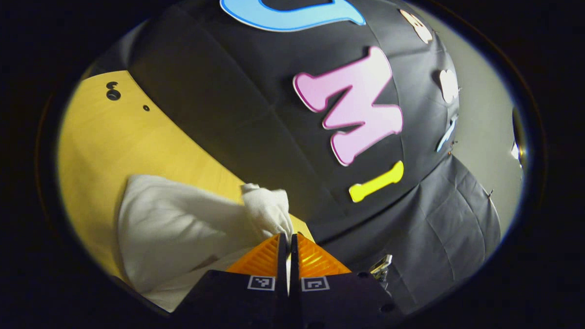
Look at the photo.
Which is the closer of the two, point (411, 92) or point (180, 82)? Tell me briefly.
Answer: Looks like point (180, 82).
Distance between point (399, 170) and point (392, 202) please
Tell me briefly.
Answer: About 30.6 centimetres apart.
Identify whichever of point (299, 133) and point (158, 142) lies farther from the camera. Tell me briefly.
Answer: I'd go with point (299, 133).
